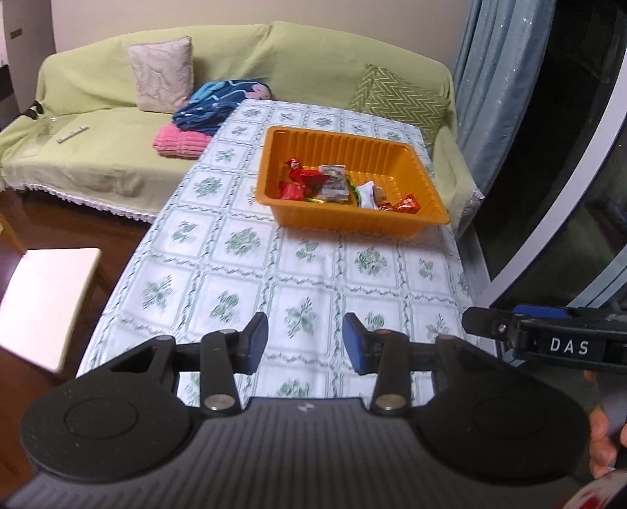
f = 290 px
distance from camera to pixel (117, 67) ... 48.9 inches
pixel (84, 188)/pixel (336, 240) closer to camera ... pixel (336, 240)
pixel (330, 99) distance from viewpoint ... 50.6 inches
